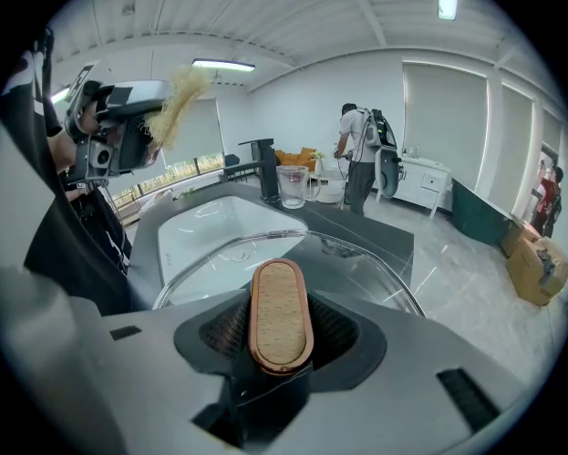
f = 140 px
Which one's further back, pixel [393, 268] or pixel [304, 195]?
Pixel [304, 195] is farther.

How far is pixel [215, 126] from where the picture was taken? Answer in m.
3.18 m from the camera.

What's the distance to pixel [205, 125] from the camera position? Answer in m.
Estimated at 3.02 m.

What distance separates pixel [193, 171] from the camera? Answer in m.
It's about 3.47 m away.

Estimate the distance between the camera and pixel [378, 127]. Answer in m.
Roughly 0.93 m from the viewpoint.

Distance from pixel [215, 126] to pixel [205, 125]? Answer in m.
Around 0.29 m.

Measure how far pixel [253, 132] and pixel [304, 195] are from each other. Answer in m.
It's about 4.73 m.

For this image, determine the depth of pixel [253, 132]. Answer in m.
Roughly 3.86 m.

